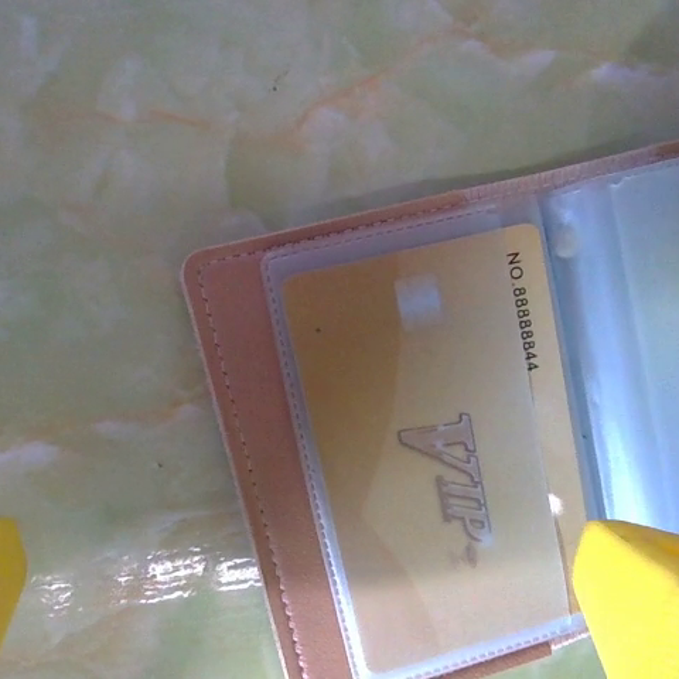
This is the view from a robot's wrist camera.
### After a horizontal flip of this frame, like a selfie preview, where would the wallet appear: right or left?
left

### Suppose a fan blew on the wallet from the side that faces away from the centre of the picture. Which way would it get pushed, left or right?
left

